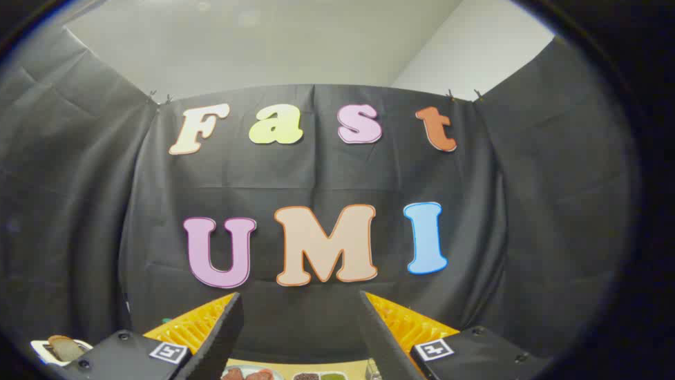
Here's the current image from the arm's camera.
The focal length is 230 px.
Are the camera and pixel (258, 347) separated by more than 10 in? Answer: yes
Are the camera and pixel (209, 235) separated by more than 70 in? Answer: no
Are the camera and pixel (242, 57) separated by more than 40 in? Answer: yes
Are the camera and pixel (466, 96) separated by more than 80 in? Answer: no
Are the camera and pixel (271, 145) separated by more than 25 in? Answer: yes
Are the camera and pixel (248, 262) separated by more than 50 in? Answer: no
